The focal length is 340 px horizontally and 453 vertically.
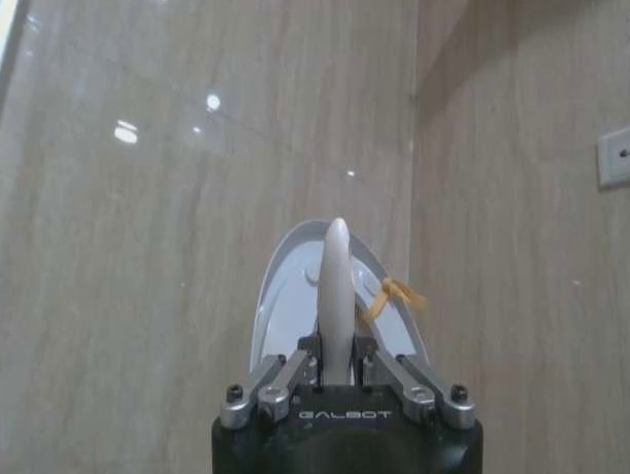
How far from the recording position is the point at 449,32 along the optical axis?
120.0 cm

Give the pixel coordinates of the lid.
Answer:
(290, 293)

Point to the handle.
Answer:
(335,289)

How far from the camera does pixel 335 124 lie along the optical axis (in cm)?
103.5

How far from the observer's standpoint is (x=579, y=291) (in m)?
0.735

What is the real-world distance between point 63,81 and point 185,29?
26.9cm

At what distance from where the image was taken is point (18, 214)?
61.2 centimetres

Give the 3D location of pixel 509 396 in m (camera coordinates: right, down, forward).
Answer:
(0.489, 0.299, 0.818)

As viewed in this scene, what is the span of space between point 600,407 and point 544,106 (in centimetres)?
56.4

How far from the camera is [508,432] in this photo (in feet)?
2.641

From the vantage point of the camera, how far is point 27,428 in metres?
0.583

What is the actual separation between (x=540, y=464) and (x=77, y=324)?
3.295ft

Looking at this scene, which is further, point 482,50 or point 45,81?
point 482,50

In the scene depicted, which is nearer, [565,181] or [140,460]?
[140,460]

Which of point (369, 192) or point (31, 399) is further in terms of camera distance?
point (369, 192)

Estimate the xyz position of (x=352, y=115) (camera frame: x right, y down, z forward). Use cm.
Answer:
(11.8, -29.5, 107.8)

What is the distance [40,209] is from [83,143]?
4.74 inches

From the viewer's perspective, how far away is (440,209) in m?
1.092

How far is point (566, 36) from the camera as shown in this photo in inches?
33.85
